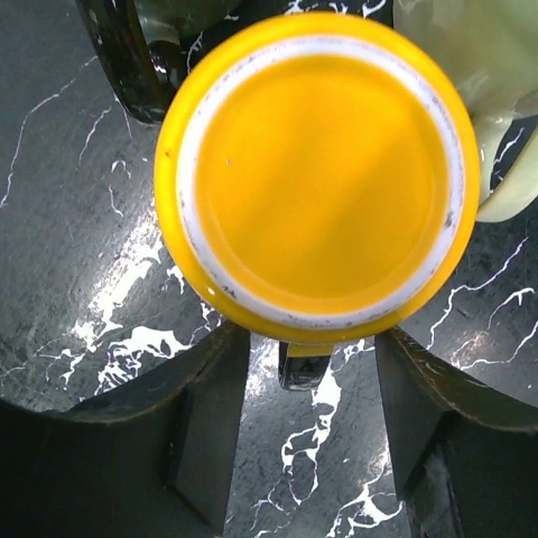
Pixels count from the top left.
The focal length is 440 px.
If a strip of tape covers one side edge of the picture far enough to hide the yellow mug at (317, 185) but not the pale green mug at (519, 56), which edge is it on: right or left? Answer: Left
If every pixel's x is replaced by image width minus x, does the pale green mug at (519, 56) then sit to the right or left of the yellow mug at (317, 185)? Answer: Left
